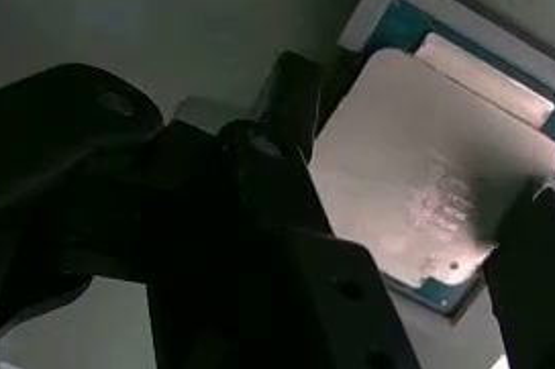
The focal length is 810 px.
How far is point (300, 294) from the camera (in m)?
0.083
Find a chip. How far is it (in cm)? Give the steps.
Pixel: (431, 178)
Edges: (336, 106), (507, 209)
Apparent size = sqrt((507 - 336)**2 + (209 - 106)**2) = 200 px
Actual size ~ 4.0 cm
Distance from the camera = focal length * actual size / apparent size = 810 * 4.0 / 200 = 16.2 cm
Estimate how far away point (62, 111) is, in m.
0.100
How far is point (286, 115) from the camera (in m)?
0.127
